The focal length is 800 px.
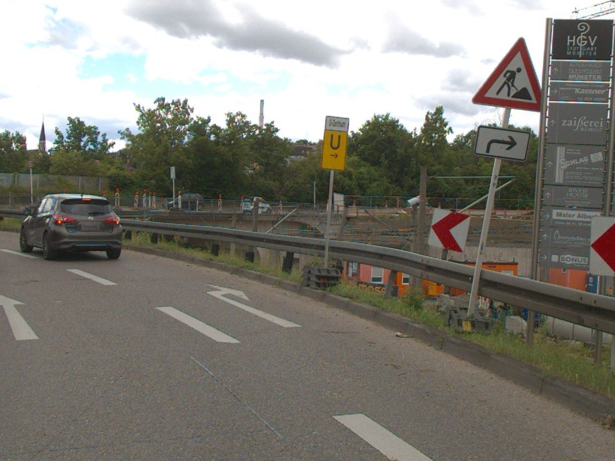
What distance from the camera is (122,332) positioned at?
367 inches

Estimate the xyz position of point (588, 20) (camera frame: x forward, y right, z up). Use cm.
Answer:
(838, 294, 210)

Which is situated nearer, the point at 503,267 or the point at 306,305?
the point at 306,305

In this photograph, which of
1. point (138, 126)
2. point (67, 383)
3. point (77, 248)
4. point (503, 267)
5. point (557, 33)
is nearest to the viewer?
point (67, 383)

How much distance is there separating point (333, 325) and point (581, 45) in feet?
13.8

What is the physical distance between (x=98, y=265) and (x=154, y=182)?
60.5 meters

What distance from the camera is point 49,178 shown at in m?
71.7

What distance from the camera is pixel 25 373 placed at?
23.3ft

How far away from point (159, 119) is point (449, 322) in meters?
72.3

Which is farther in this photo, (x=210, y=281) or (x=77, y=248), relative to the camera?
(x=77, y=248)

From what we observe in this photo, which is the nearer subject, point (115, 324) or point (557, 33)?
point (557, 33)

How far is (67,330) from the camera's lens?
945cm

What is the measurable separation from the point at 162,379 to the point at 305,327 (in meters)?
3.09

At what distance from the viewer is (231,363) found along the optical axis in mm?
7680

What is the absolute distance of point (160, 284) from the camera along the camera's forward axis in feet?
46.9

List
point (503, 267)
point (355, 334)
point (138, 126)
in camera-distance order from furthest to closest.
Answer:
point (138, 126) → point (503, 267) → point (355, 334)

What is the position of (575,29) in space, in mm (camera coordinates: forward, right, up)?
(8462, 2821, 2022)

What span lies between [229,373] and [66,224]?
12.3 m

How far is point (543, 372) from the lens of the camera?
6.68 meters

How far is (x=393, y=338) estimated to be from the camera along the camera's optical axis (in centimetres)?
905

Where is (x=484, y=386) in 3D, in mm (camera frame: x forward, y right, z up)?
(6802, 1489, -1251)

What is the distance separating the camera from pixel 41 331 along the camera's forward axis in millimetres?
9238

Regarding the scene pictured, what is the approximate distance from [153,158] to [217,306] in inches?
2695
